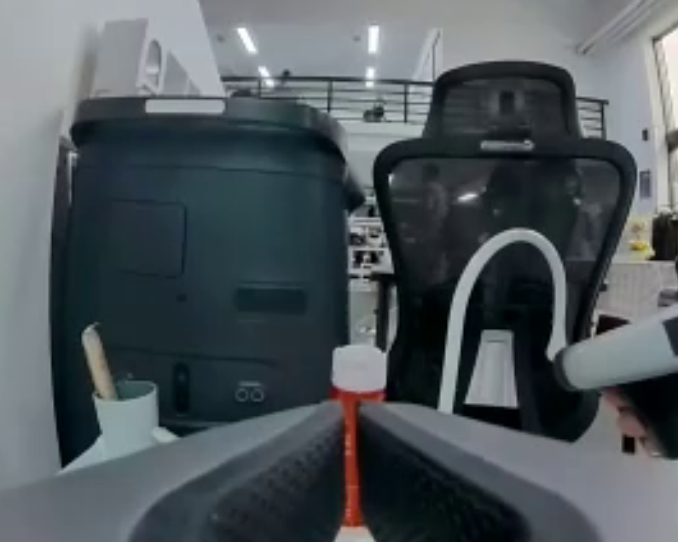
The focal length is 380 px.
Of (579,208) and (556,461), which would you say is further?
(579,208)

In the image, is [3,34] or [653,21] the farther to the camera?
[653,21]

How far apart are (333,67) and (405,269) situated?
5690mm

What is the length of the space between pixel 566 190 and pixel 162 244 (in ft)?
2.359

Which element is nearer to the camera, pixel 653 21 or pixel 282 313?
pixel 282 313

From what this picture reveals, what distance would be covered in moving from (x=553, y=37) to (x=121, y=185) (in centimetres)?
689.0

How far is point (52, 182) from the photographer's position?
1.703 feet

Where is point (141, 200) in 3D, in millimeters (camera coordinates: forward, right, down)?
(589, -325, -110)

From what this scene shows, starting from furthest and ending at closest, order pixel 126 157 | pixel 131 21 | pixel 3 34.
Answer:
1. pixel 131 21
2. pixel 126 157
3. pixel 3 34

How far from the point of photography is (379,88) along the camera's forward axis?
5.577 meters

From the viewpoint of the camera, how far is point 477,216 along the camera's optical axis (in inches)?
28.36

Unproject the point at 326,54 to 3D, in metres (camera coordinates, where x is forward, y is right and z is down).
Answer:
(5.449, -0.207, -3.371)

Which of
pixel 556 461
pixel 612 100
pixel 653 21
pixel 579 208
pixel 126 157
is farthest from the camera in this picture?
pixel 612 100

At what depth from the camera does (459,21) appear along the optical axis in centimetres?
506.4

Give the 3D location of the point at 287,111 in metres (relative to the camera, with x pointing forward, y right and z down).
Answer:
(0.555, -0.079, -0.244)

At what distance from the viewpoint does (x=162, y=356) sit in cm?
60.8

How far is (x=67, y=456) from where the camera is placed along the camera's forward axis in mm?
589

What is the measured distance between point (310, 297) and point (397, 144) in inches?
13.47

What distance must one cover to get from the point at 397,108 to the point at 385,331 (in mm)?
5286

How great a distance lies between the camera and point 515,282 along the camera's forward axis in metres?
0.755

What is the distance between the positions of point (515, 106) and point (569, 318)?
1.466 ft

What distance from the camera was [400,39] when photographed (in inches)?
208.07

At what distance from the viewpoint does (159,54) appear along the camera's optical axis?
177.0cm
